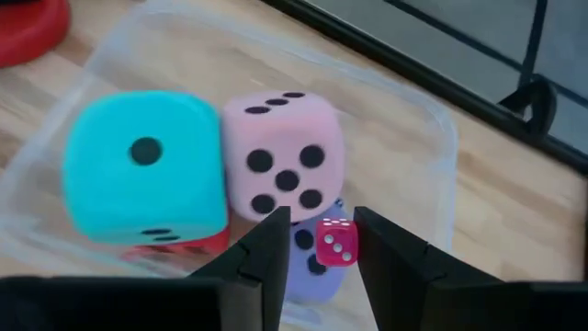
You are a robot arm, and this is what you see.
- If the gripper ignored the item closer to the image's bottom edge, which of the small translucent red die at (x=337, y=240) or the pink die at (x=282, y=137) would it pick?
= the pink die
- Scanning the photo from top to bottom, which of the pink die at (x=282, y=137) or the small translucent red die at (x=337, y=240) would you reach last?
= the small translucent red die
